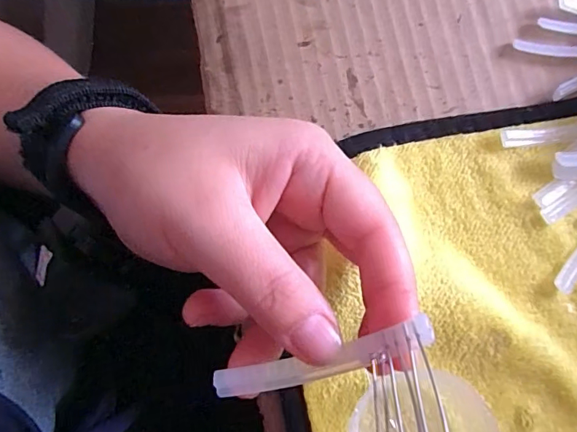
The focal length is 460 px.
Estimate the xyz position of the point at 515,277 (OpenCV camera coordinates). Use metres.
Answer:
(0.097, 0.027, 0.196)

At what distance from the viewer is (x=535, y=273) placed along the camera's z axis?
0.645 feet

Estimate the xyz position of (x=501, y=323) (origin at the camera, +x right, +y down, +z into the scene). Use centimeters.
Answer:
(8.6, 4.4, 18.5)

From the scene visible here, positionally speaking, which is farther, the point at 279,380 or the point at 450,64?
the point at 450,64

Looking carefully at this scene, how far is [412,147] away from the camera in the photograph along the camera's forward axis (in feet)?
0.67

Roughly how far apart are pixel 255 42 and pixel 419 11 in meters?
0.08

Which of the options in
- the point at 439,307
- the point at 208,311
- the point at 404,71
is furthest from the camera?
the point at 404,71

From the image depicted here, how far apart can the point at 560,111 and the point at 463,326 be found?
110mm

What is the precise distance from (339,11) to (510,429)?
200 mm

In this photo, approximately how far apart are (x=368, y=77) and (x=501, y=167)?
7.3 centimetres

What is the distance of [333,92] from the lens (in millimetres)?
213

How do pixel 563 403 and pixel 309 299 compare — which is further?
pixel 563 403

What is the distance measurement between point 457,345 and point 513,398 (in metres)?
0.03

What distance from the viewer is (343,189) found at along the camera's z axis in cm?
13.6

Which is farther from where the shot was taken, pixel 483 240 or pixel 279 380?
pixel 483 240

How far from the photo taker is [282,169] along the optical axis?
13.7 cm

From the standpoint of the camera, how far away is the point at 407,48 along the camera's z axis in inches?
8.62

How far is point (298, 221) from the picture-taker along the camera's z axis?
0.15 m

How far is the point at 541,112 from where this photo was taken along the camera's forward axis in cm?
21.0

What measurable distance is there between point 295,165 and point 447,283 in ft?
0.30

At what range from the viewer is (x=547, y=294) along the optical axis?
7.66 inches

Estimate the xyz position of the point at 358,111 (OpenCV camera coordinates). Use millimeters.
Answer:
(32, -48, 211)

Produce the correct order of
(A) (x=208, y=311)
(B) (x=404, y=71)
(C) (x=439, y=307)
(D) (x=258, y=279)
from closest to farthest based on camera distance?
(D) (x=258, y=279), (A) (x=208, y=311), (C) (x=439, y=307), (B) (x=404, y=71)
